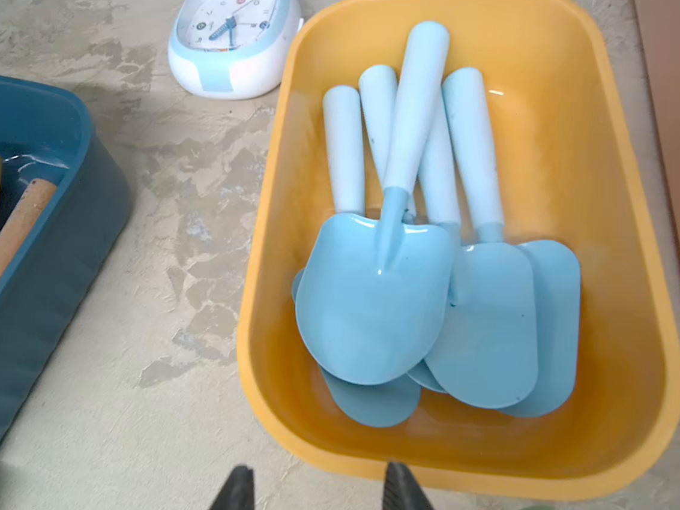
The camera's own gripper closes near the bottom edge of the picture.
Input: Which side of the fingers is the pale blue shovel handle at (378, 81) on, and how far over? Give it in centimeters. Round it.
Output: 4 to the right
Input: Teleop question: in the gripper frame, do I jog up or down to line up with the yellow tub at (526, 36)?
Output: up
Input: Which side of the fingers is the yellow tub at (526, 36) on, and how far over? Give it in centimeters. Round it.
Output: 12 to the right
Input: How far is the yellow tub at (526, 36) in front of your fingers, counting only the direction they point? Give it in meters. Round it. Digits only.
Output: 0.21
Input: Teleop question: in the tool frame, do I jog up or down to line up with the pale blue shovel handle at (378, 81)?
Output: up
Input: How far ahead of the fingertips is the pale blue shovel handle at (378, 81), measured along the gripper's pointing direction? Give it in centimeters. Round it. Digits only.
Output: 22
